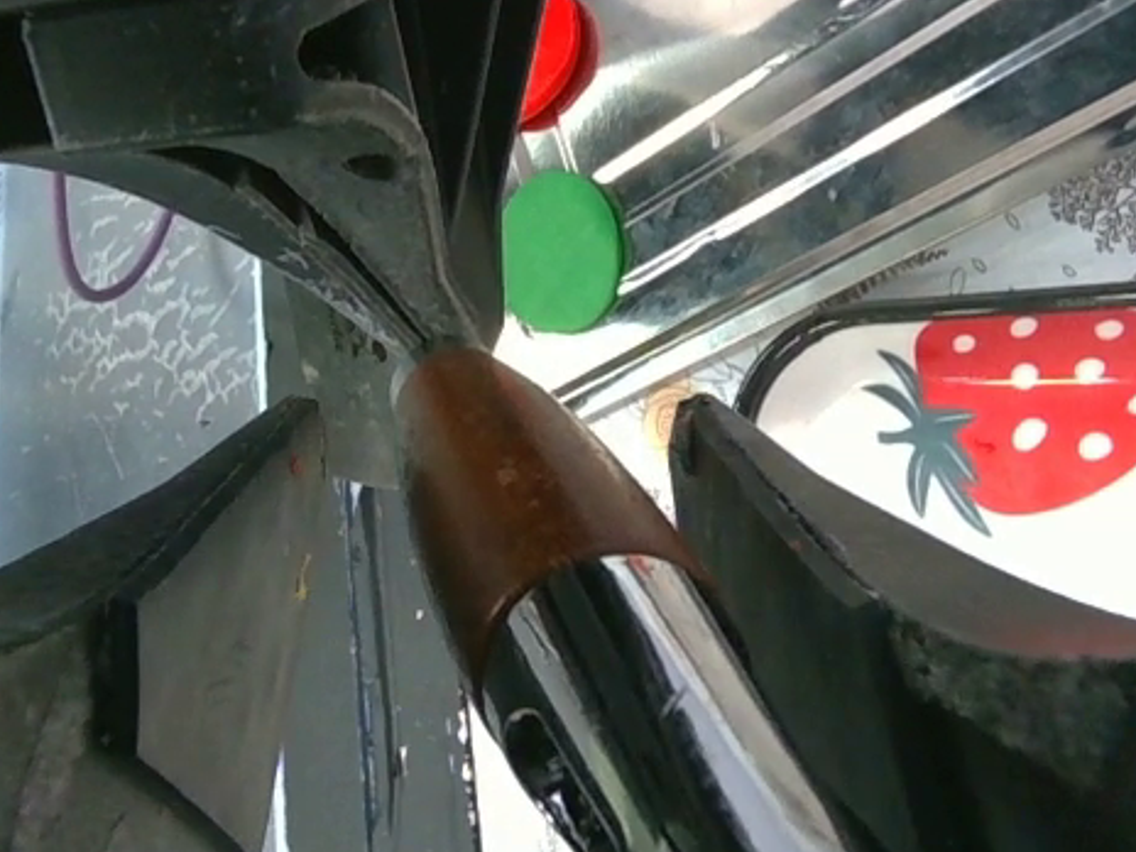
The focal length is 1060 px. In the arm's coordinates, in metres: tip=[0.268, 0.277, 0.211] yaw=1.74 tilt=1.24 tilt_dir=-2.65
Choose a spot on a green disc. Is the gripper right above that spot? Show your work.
Green disc: pixel (559, 226)
Where the gripper would land: (999, 475)
Gap right in the image ≈ -0.153 m
Gap up in the image ≈ 0.103 m
Image right, in the arm's axes = (cos(yaw), sin(yaw)) = (cos(1.74), sin(1.74)) = (-0.168, 0.986)
Image up, in the arm's axes = (-sin(yaw), cos(yaw)) = (-0.986, -0.168)
Move = gap right × image right + gap up × image up = -0.153 × (-0.168, 0.986) + 0.103 × (-0.986, -0.168) = (-0.076, -0.168) m
Target = tip + move = (0.268, 0.277) + (-0.076, -0.168) = (0.192, 0.109) m
Length of the move = √((-0.076)² + (-0.168)²) = 0.184 m
Lined up (within 0.02 m)? 0.184 ≥ 0.02, so no
